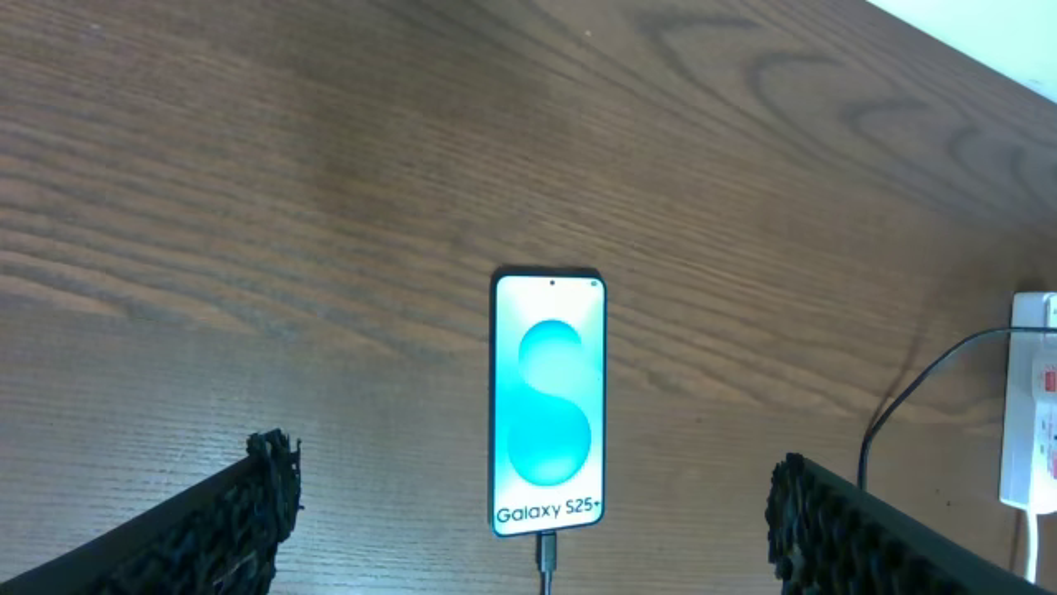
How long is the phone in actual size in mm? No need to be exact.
161 millimetres
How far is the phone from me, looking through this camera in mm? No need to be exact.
332 millimetres
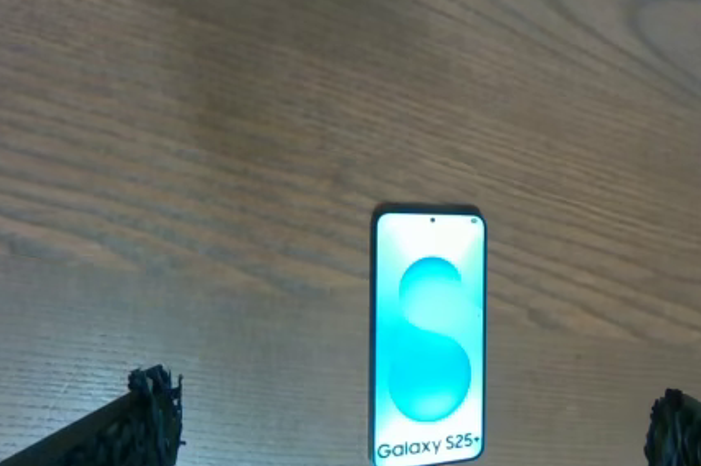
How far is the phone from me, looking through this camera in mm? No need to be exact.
332 millimetres
